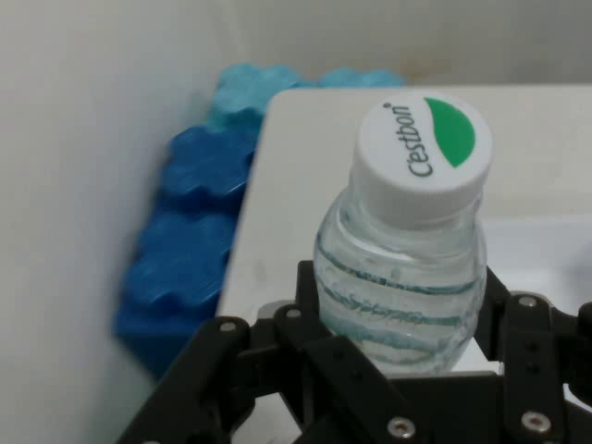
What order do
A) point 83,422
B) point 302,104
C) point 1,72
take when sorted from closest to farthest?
1. point 1,72
2. point 83,422
3. point 302,104

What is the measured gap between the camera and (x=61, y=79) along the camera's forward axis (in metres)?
0.55

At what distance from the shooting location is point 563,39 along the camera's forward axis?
1028 mm

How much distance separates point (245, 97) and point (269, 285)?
16.43 inches

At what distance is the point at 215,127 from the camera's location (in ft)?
2.87

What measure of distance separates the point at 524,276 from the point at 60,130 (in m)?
0.46

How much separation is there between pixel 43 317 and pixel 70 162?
0.16 m

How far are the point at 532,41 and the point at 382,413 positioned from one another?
109.1 centimetres

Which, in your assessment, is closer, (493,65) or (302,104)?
(302,104)

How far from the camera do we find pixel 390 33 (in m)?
1.03

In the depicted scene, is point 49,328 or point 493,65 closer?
point 49,328

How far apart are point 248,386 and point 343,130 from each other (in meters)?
0.59

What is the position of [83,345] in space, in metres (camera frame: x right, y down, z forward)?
(-0.223, 0.130, 0.591)

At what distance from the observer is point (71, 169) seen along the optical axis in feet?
1.87

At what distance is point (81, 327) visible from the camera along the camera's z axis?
58.9cm

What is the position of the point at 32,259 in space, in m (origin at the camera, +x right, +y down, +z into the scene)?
(-0.241, 0.035, 0.515)

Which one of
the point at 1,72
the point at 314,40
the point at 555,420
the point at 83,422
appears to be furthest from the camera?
the point at 314,40

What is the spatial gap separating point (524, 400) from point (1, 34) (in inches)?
19.75

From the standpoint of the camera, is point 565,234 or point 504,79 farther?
point 504,79

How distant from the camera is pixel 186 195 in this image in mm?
701

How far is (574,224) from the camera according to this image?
0.53 metres

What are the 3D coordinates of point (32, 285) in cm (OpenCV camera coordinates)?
(-24.1, 5.9, 51.6)

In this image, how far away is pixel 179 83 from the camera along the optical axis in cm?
81.8
